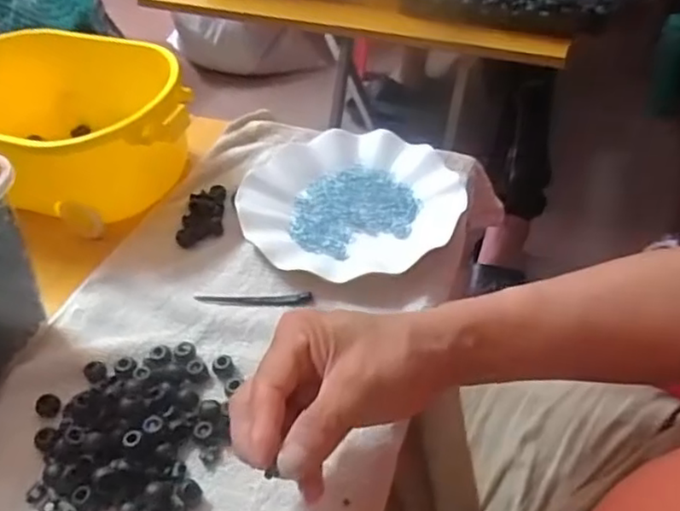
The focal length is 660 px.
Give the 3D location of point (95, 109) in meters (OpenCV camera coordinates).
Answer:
(-0.247, -0.147, 0.664)

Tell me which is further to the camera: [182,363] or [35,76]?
[35,76]

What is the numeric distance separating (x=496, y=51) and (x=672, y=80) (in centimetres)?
83.3

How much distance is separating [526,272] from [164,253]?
77.8 cm

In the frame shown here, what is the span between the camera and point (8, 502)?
0.408 m

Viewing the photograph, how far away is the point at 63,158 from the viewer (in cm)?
50.6

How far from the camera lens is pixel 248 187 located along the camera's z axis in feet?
1.873

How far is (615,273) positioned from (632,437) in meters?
0.135

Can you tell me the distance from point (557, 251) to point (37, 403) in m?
0.979

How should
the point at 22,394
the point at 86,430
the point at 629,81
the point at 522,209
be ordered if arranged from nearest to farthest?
the point at 86,430, the point at 22,394, the point at 522,209, the point at 629,81

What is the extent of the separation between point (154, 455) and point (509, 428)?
24.3cm

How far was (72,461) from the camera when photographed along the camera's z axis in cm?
40.2

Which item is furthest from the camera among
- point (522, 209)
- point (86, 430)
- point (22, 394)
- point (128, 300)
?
point (522, 209)

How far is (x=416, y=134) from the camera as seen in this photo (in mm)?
1611

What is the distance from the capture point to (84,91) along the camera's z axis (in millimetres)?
655

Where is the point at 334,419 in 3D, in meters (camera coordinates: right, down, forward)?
(-0.003, 0.082, 0.327)

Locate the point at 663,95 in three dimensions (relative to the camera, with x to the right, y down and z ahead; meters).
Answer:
(0.715, -0.354, 1.450)

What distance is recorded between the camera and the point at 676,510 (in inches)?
11.66

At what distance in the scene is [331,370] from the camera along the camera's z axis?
0.343 m

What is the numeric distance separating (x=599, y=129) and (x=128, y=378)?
135.4cm

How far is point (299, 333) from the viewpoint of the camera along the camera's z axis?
0.356 metres

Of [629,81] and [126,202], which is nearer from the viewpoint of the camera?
[126,202]

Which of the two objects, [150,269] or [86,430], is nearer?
[86,430]
